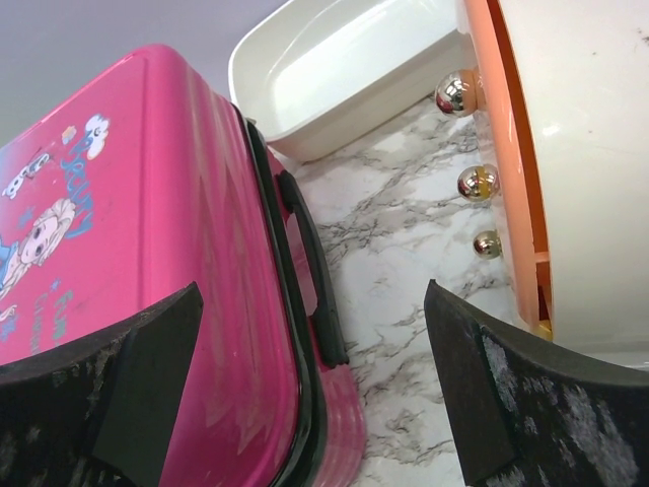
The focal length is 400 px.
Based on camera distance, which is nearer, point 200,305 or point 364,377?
point 200,305

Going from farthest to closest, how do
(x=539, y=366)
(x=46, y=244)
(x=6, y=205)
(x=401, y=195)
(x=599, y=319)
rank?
(x=401, y=195) > (x=6, y=205) > (x=46, y=244) > (x=599, y=319) > (x=539, y=366)

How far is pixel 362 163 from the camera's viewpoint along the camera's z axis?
496 millimetres

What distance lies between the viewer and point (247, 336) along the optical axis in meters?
0.206

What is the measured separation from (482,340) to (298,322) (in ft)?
0.568

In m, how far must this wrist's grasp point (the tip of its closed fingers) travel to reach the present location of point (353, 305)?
0.270

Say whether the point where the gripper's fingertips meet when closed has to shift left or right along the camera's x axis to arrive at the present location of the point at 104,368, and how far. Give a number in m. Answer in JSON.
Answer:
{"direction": "left", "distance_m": 0.043}

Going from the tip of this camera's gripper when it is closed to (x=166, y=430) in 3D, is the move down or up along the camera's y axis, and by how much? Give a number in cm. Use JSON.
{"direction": "down", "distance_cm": 3.6}

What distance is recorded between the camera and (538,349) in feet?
0.283

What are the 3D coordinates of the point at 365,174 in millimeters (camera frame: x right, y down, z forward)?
(47, -87, 486)

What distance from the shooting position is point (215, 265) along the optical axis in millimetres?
214

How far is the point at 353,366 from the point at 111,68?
366 mm

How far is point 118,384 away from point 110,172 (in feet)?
0.750

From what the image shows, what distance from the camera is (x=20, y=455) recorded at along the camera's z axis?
6.4 cm

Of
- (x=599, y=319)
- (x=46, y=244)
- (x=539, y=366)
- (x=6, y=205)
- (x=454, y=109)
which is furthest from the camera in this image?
(x=6, y=205)

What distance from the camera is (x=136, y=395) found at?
0.101 metres

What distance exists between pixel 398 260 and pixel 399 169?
11.6 centimetres

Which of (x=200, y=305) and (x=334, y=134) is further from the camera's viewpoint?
(x=334, y=134)

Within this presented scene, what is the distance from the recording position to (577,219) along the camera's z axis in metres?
0.131

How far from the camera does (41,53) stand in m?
0.566

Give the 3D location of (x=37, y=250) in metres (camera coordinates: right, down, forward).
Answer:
(-0.206, 0.003, 0.279)

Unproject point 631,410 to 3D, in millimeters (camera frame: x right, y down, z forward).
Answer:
(38, 21, 49)

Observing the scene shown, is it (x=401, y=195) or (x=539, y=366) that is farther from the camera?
(x=401, y=195)

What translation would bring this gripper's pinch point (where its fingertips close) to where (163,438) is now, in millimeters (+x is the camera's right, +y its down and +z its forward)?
(-43, 38, -32)

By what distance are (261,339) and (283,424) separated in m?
0.051

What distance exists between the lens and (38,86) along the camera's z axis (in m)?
0.599

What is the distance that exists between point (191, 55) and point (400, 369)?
569 mm
